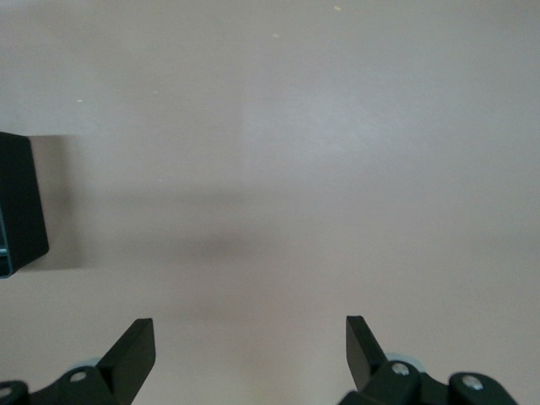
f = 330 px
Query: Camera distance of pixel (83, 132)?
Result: The range from the camera to pixel (83, 132) is 58.6 cm.
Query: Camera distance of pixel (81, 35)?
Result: The range from the camera to pixel (81, 35) is 56.0 cm.
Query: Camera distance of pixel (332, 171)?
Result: The range from the camera to pixel (332, 171) is 59.0 cm.
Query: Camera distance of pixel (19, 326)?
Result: The range from the camera to pixel (19, 326) is 64.6 cm.
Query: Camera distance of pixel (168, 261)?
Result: The range from the camera to pixel (168, 261) is 62.2 cm.
